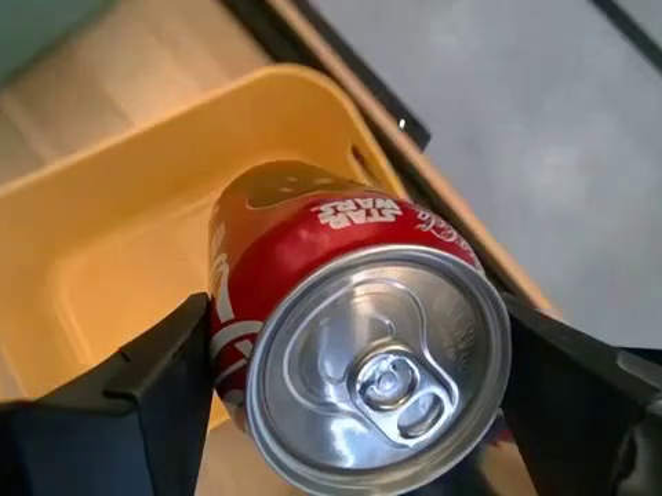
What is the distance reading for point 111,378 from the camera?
6.5 centimetres

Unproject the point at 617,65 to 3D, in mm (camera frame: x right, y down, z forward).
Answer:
(874, -558, 1373)

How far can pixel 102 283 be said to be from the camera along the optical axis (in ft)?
0.886

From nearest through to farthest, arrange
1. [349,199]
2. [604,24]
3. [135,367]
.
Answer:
[135,367] < [349,199] < [604,24]

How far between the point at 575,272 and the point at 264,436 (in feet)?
4.411

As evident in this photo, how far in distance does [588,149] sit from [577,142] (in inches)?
1.49

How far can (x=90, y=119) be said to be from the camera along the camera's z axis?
0.286 m

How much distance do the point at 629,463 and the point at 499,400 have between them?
0.092 ft

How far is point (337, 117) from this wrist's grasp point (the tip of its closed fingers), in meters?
0.147

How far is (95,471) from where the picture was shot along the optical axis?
5.2cm

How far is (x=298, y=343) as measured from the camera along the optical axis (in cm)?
8.2

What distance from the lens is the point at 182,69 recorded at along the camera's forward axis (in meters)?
0.299

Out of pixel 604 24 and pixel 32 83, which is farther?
pixel 604 24

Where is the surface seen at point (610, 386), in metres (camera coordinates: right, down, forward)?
(0.042, 0.021, 0.068)

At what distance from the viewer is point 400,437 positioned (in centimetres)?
8.7

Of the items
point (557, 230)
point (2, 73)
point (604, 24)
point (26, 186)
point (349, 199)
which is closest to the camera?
point (349, 199)

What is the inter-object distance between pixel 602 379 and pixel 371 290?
0.039 meters

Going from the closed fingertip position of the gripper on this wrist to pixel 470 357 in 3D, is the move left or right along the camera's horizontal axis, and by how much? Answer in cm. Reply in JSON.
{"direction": "right", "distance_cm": 2.0}

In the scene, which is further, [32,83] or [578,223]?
[578,223]

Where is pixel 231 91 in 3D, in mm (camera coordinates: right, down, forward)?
(-49, -76, 216)

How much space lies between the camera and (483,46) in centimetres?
132.7

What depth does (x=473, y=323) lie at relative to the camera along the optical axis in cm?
8.8

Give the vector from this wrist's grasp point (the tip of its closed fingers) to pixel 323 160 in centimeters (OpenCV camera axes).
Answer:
(-1.3, -7.0, 15.2)

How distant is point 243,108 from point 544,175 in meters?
1.240

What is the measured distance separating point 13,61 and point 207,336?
0.268 meters

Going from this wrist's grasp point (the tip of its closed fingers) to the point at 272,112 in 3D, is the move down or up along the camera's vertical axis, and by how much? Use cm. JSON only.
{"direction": "up", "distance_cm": 9.2}

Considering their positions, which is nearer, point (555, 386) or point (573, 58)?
point (555, 386)
